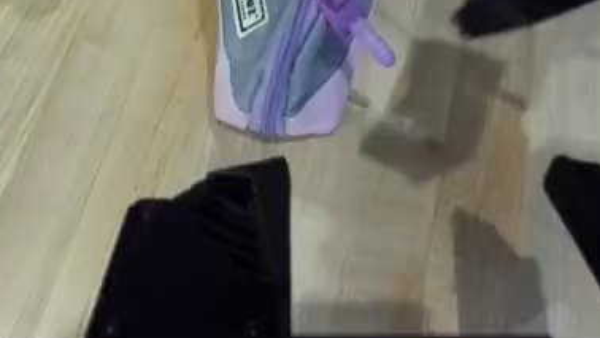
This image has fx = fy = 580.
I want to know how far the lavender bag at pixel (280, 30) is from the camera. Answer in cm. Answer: 26.4 cm
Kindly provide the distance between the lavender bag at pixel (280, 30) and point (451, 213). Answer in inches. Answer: 5.3 in
